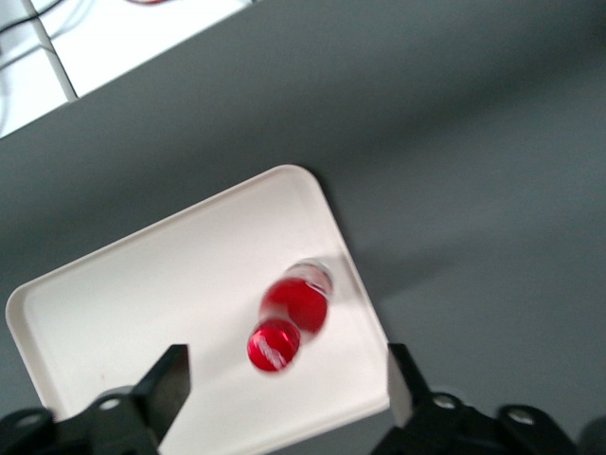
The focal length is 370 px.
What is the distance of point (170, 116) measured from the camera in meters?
0.384

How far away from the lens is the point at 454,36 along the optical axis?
35.8 centimetres

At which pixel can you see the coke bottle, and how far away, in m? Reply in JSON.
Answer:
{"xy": [289, 324], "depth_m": 0.227}

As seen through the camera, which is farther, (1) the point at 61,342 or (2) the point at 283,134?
(1) the point at 61,342

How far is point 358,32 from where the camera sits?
36.6 centimetres

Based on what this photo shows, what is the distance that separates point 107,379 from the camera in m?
0.398

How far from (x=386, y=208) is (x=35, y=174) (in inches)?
15.09

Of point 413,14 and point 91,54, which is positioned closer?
point 413,14

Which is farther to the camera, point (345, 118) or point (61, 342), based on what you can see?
point (61, 342)

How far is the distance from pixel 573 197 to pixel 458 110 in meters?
0.141

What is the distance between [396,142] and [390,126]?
17 mm

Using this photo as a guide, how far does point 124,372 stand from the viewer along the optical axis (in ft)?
1.298

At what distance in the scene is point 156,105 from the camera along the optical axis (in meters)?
0.385

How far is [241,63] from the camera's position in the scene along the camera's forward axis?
377mm

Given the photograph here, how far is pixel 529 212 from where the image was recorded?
0.357 meters

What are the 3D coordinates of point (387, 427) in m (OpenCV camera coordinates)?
(0.083, 0.206, 0.375)

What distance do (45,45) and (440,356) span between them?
21.44 inches

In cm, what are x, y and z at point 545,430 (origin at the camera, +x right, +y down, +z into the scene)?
(5.5, 4.7, 8.4)
